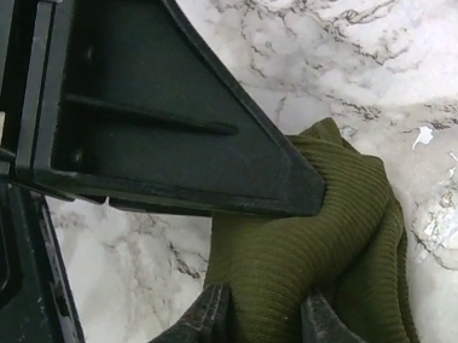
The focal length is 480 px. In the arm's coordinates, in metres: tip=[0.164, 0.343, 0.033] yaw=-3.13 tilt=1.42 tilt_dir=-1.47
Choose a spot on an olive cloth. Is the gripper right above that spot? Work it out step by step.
Olive cloth: at (346, 251)
Where the gripper would land: (268, 299)
Offset right in the image ≈ 0.026 m
Offset up in the image ≈ 0.011 m
Image right, in the arm's axes = (cos(yaw), sin(yaw)) = (cos(-3.13), sin(-3.13)) = (-1.000, -0.012)
Image up, in the arm's axes = (-sin(yaw), cos(yaw)) = (0.012, -1.000)
Move = offset right × image right + offset up × image up = 0.026 × (-1.000, -0.012) + 0.011 × (0.012, -1.000) = (-0.026, -0.011) m
Goal = tip + move = (0.164, 0.343) + (-0.026, -0.011) = (0.138, 0.332) m
Distance to move = √((-0.026)² + (-0.011)²) = 0.028 m
Lined up (within 0.02 m)? 0.028 ≥ 0.02, so no
